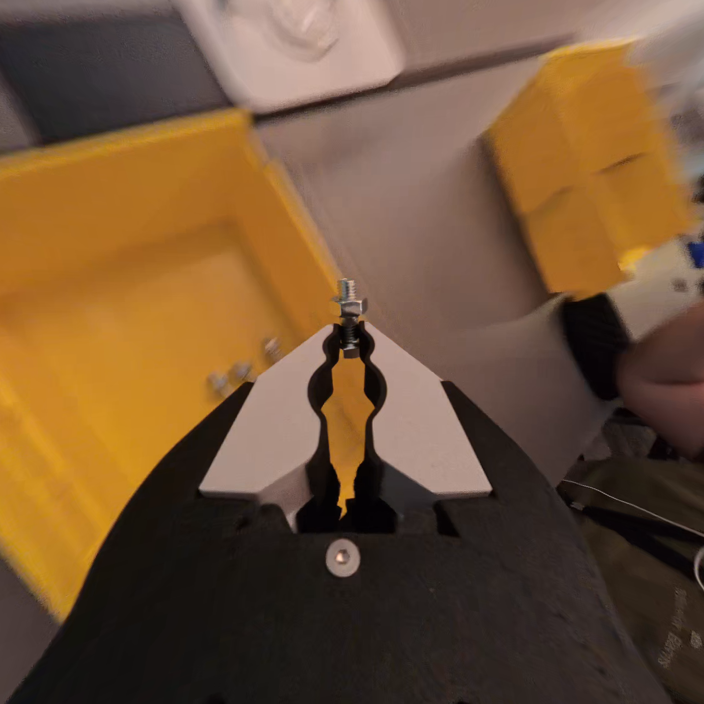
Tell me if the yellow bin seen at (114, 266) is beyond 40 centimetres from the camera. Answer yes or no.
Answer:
no
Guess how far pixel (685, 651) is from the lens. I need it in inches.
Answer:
9.6 inches
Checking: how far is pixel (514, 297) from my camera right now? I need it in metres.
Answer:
0.430 metres
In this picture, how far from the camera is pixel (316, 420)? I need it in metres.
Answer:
0.081 metres
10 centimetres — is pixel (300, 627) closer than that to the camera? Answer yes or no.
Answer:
yes
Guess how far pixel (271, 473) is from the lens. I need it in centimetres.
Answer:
6.8 centimetres
